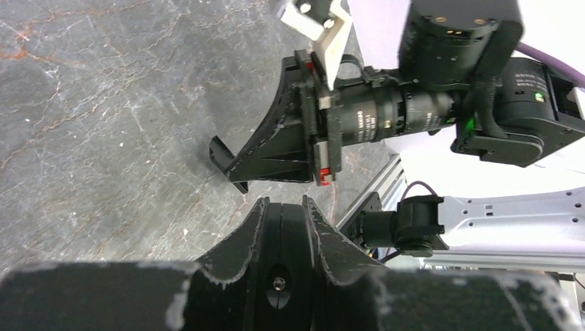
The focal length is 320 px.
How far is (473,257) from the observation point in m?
0.74

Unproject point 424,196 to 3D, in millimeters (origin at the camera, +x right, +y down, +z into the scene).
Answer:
(205, 48, 496)

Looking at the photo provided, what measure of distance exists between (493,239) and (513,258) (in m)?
0.36

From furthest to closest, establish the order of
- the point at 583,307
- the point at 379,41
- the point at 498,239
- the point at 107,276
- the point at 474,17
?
the point at 583,307
the point at 379,41
the point at 498,239
the point at 474,17
the point at 107,276

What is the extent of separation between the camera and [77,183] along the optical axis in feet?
0.76

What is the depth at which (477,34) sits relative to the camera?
7.56 inches

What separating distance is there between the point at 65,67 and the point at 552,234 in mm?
534

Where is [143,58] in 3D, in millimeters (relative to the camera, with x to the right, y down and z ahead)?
(-136, -97, 286)

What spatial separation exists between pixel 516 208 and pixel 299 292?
1.448ft

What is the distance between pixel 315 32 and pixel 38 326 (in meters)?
0.21

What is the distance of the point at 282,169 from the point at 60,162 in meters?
0.17

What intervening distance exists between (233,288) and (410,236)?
0.48 m

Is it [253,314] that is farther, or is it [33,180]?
[33,180]

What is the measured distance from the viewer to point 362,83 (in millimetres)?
256

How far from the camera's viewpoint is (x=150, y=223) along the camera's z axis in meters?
0.27

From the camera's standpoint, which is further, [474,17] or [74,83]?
[74,83]

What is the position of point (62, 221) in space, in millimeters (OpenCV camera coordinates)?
(-162, 39, 220)

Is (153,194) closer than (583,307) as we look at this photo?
Yes

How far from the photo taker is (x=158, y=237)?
27.5 centimetres

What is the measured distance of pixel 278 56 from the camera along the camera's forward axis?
45.4 cm

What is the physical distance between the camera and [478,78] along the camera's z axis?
0.23 meters

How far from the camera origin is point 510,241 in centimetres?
42.3

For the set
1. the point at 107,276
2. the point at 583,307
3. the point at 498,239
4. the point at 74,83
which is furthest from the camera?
the point at 583,307
